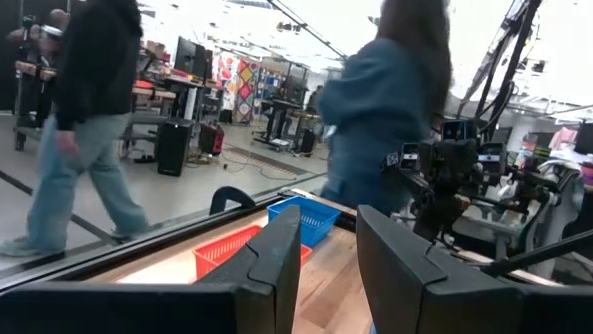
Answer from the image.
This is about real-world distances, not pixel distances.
Pixel column 35, row 155 lies at a distance from pixel column 214, row 189 of about 174 centimetres.
Looking through the camera, pixel column 35, row 155 is about 319 centimetres away.
The camera's distance to pixel column 214, row 189 comes out to 357 centimetres.
Comparing pixel column 57, row 167 and pixel column 31, row 154, the more distant object is pixel column 31, row 154.
The extra depth of pixel column 76, row 194 over pixel column 458, row 193 is 199 centimetres.
The depth at pixel column 550, row 54 is 411 centimetres.
